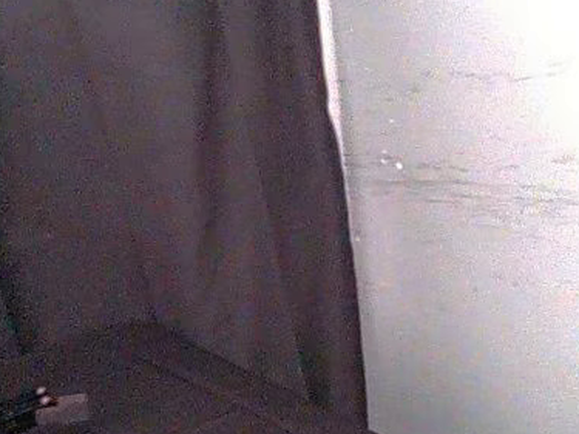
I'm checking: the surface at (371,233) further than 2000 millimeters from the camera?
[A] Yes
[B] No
B
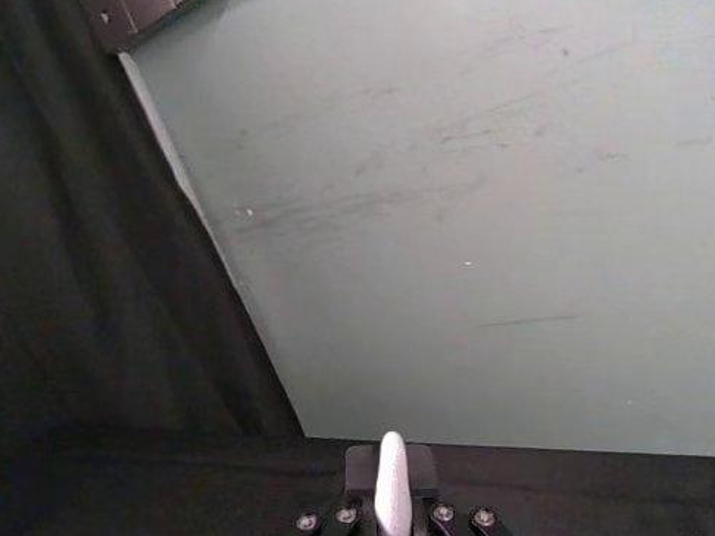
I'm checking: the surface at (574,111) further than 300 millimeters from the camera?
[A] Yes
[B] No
A
